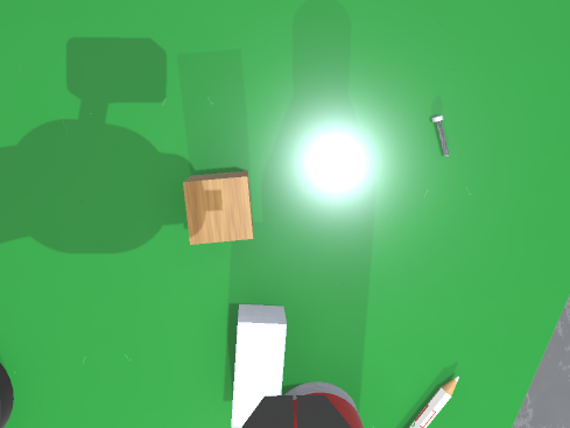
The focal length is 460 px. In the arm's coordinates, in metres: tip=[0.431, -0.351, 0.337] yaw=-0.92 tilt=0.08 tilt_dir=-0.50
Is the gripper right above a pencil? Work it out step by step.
Pencil: at (417, 427)
Spot straight below the gripper: (265, 214)
Gap right in the image ≈ 0.112 m
Gap up in the image ≈ -0.171 m
Image right, in the arm's axes = (cos(yaw), sin(yaw)) = (cos(-0.92), sin(-0.92)) = (0.606, -0.796)
Image up, in the arm's axes = (-sin(yaw), cos(yaw)) = (0.796, 0.606)
Move = gap right · image right + gap up · image up = 0.112 · (0.606, -0.796) + (-0.171) · (0.796, 0.606) = (-0.068, -0.193) m
Target = tip + move = (0.431, -0.351) + (-0.068, -0.193) = (0.363, -0.544) m
Distance to move = √((-0.068)² + (-0.193)²) = 0.205 m
Lined up (within 0.02 m)? 0.205 ≥ 0.02, so no
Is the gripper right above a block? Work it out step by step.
Block: at (218, 208)
Spot straight below the gripper: (265, 214)
Gap right in the image ≈ -0.031 m
Gap up in the image ≈ 0.012 m
Image right, in the arm's axes = (cos(yaw), sin(yaw)) = (cos(-0.92), sin(-0.92)) = (0.606, -0.796)
Image up, in the arm's axes = (-sin(yaw), cos(yaw)) = (0.796, 0.606)
Move = gap right · image right + gap up · image up = -0.031 · (0.606, -0.796) + 0.012 · (0.796, 0.606) = (-0.009, 0.032) m
Target = tip + move = (0.431, -0.351) + (-0.009, 0.032) = (0.422, -0.319) m
Distance to move = √((-0.009)² + 0.032²) = 0.033 m
Lined up (within 0.02 m)? 0.033 ≥ 0.02, so no
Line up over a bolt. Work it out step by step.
Bolt: at (441, 133)
Spot straight below the gripper: (265, 214)
Gap right in the image ≈ 0.128 m
Gap up in the image ≈ 0.054 m
Image right, in the arm's axes = (cos(yaw), sin(yaw)) = (cos(-0.92), sin(-0.92)) = (0.606, -0.796)
Image up, in the arm's axes = (-sin(yaw), cos(yaw)) = (0.796, 0.606)
Move = gap right · image right + gap up · image up = 0.128 · (0.606, -0.796) + 0.054 · (0.796, 0.606) = (0.121, -0.069) m
Target = tip + move = (0.431, -0.351) + (0.121, -0.069) = (0.552, -0.420) m
Distance to move = √(0.121² + (-0.069)²) = 0.139 m
Lined up before moving (within 0.02 m)? 0.139 ≥ 0.02, so no
